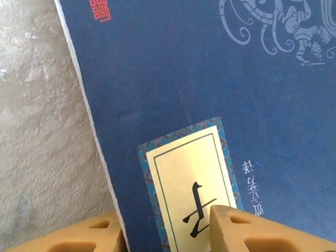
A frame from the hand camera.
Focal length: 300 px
What's the length of the vector from point (280,170) to the yellow label seen at (191,182) (m)? 0.035 m.
Distance, point (53,238) to point (265,31) (m)? 0.090 m.
In this picture, how far from the camera is point (280,170) (m)? 0.101 m.
How far off is point (53,238) from whoever took this picture (m)? 0.073 m.
